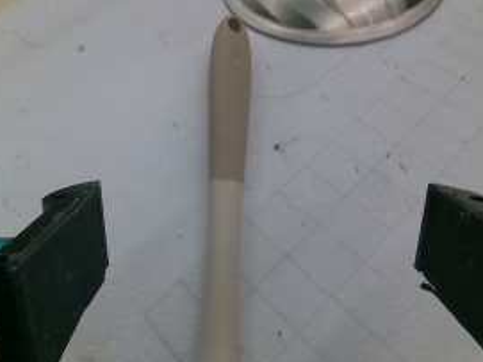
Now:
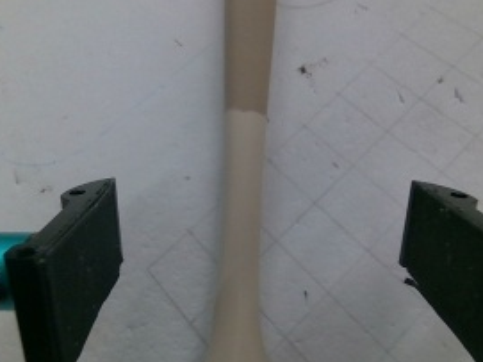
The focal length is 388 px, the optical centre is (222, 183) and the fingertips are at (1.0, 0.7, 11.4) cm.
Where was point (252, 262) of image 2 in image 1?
[234, 307]
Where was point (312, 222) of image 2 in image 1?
[285, 272]
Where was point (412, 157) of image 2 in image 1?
[366, 218]
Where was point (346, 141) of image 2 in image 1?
[312, 205]
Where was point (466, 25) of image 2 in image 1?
[406, 112]
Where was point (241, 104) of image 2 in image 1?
[224, 173]
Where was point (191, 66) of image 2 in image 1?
[185, 144]
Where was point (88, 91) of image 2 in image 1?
[98, 164]
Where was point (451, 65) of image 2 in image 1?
[396, 143]
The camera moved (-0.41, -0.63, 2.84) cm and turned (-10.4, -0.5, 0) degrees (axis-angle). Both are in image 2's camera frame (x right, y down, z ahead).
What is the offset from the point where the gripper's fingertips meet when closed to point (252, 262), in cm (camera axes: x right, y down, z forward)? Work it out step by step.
Same point in image 1: (234, 307)
Lens distortion: small
With the camera's turn undone = (234, 307) rotated by (10.4, 0.5, 0) degrees = (237, 233)
Parallax in y = 233 − 262 = -29 px
Pixels from centre = 233 − 183 = 50 px
Depth = (focal length × move down − pixels from centre × move ahead) / parallax = (388 × (-0.63) − 50 × 2.84) / (-29) = (-244.44 − 142) / (-29) = -386.44 / (-29) = 13.3 cm
Right of the camera = (x − centre x) × depth / focal length = (252 − 222) × 13.3 / 388 = 1.0 cm
Down from the camera = (y − centre y) × depth / focal length = (262 − 183) × 13.3 / 388 = 2.7 cm
Offset = (right, down, depth) − fingertips = (1.0, 2.7, 13.3) − (1.0, 0.7, 11.4) = (0.0, 2.0, 1.9) cm
Between the fingers? no
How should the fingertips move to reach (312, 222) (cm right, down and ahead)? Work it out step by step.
Same point in image 1: (285, 272)
Lens distortion: small
With the camera's turn undone = (285, 272) rotated by (10.4, 0.5, 0) degrees = (287, 200)
Parallax in x = 287 − 312 = -25 px
Pixels from centre = 287 − 222 = 65 px
Depth = (focal length × move right − pixels from centre × move ahead) / parallax = (388 × (-0.41) − 65 × 2.84) / (-25) = (-159.08 − 184.6) / (-25) = -343.68 / (-25) = 13.7 cm
Right of the camera = (x − centre x) × depth / focal length = (312 − 222) × 13.7 / 388 = 3.2 cm
Down from the camera = (y − centre y) × depth / focal length = (222 − 183) × 13.7 / 388 = 1.4 cm
Offset = (right, down, depth) − fingertips = (3.2, 1.4, 13.7) − (1.0, 0.7, 11.4) = (2.2, 0.7, 2.3) cm
Between the fingers? no
